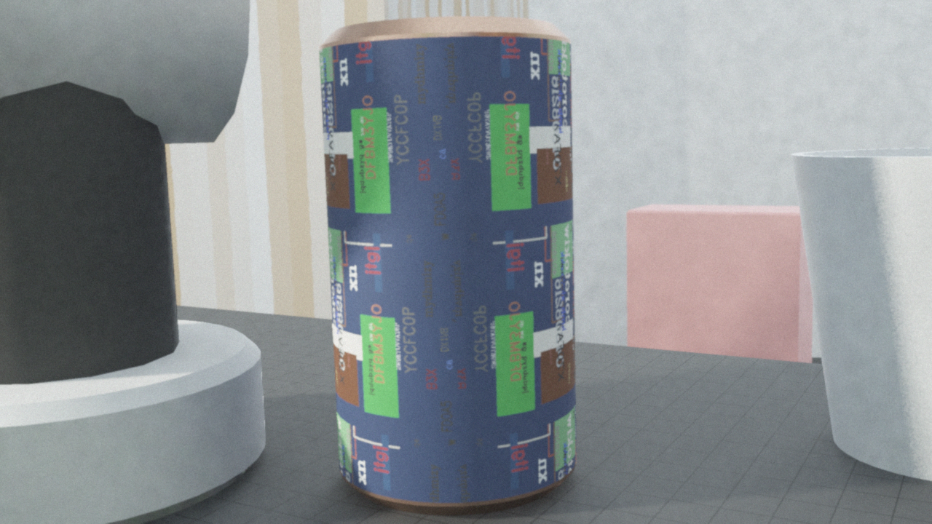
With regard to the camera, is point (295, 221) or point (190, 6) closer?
point (190, 6)

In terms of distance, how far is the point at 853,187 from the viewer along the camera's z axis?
0.795 ft

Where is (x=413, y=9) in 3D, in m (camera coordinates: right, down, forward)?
(-0.091, -0.437, 1.615)

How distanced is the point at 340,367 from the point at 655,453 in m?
0.098

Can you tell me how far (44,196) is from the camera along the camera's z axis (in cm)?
23.4

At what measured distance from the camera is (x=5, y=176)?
0.230 metres

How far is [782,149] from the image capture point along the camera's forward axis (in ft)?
11.246

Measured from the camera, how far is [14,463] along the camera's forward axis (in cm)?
21.7

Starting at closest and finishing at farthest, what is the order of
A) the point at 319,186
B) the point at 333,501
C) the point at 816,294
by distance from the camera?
the point at 333,501 → the point at 816,294 → the point at 319,186

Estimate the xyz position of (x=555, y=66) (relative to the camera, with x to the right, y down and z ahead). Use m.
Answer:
(0.022, -0.048, 0.230)

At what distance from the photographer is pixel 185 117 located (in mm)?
260

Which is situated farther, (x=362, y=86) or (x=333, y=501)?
(x=333, y=501)

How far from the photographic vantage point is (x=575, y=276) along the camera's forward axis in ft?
11.547

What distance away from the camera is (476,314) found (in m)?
0.224

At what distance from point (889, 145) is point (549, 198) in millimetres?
3551

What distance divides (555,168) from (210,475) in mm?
120

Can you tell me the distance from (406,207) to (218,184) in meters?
1.625
